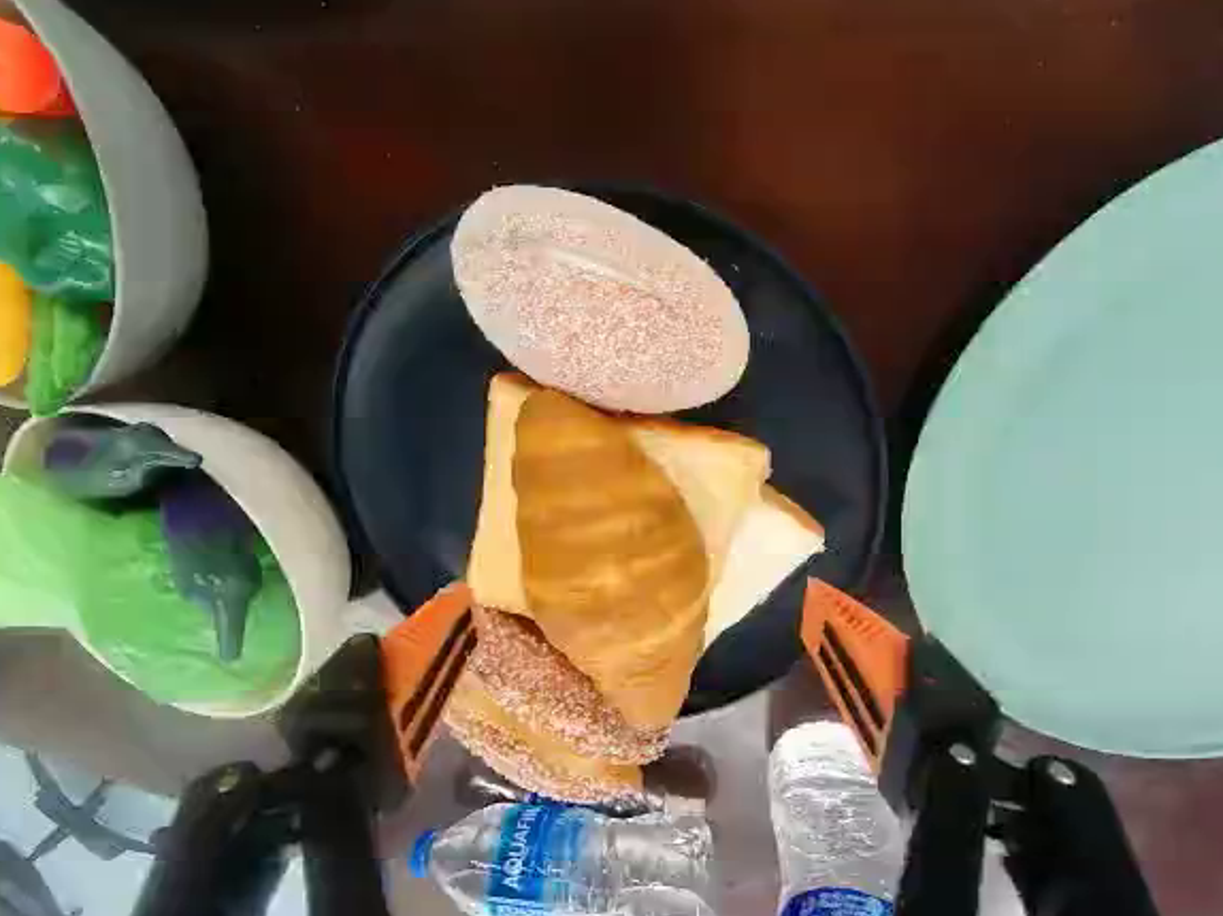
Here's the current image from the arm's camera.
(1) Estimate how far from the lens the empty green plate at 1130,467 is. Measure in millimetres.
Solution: 195 mm
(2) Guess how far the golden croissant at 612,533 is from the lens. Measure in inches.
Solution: 6.6 in
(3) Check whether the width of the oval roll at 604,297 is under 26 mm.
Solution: No
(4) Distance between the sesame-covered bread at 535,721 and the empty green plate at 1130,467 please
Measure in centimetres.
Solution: 26.2 cm
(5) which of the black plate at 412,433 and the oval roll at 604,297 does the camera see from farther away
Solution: The black plate
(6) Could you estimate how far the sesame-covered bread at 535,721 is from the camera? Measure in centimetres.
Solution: 22.3 cm
